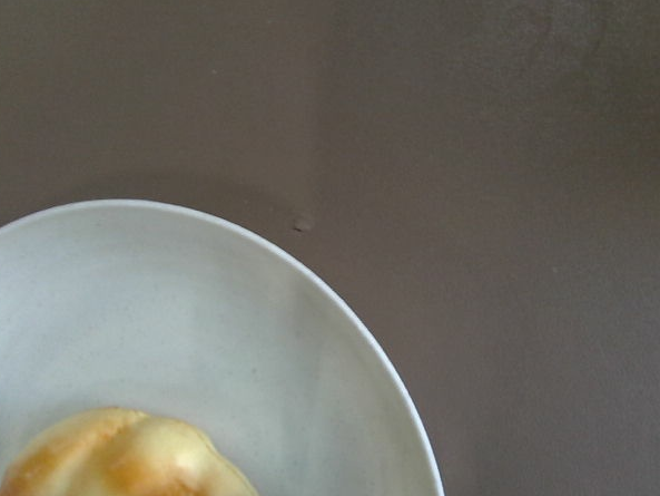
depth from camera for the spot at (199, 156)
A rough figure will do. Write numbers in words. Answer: eighteen centimetres
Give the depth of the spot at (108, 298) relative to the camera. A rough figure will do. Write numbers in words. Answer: eighteen centimetres
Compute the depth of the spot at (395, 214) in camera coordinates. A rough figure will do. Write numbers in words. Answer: seventeen centimetres
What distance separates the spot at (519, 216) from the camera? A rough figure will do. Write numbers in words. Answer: sixteen centimetres
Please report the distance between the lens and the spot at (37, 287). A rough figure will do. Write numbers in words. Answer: eighteen centimetres
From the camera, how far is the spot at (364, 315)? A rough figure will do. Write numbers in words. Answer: seventeen centimetres
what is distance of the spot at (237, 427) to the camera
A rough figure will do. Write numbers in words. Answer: seventeen centimetres
